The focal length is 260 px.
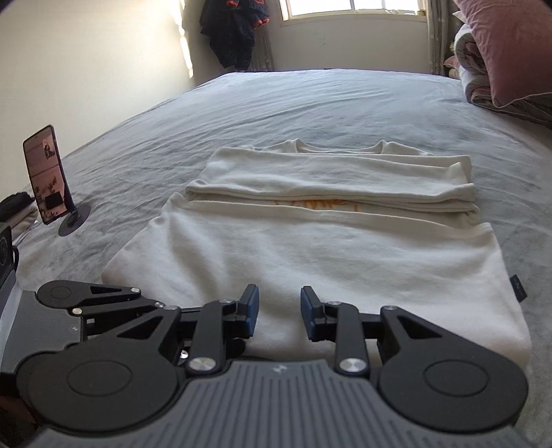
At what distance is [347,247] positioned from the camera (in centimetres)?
21.5

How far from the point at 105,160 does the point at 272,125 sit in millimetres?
502

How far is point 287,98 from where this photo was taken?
0.73 meters

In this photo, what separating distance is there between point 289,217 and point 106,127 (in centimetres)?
194.0

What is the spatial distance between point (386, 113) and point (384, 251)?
0.45 m

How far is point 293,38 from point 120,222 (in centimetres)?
266.1

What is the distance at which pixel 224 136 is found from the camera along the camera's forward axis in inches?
20.48

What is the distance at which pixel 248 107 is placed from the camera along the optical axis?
0.71 metres

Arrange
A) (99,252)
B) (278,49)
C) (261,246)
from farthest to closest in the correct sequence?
(278,49), (99,252), (261,246)

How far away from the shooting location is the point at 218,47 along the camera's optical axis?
77.72 inches

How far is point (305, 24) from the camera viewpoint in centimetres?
195.0

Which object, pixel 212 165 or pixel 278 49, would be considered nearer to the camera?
pixel 212 165

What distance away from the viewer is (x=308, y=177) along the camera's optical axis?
312mm

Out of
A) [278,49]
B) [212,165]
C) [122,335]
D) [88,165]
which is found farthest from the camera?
[278,49]

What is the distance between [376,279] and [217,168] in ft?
0.86

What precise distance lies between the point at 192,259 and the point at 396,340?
210 mm

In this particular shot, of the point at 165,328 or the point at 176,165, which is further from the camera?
the point at 176,165

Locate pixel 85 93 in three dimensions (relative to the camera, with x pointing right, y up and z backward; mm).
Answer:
(-1375, 968, -1254)

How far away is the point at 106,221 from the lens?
338 millimetres

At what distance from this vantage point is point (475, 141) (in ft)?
1.17

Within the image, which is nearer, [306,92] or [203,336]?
[203,336]

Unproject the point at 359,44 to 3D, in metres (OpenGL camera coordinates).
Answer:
(0.770, 1.737, -1.871)

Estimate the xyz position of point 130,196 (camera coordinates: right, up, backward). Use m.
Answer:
(-0.254, 0.055, -0.388)
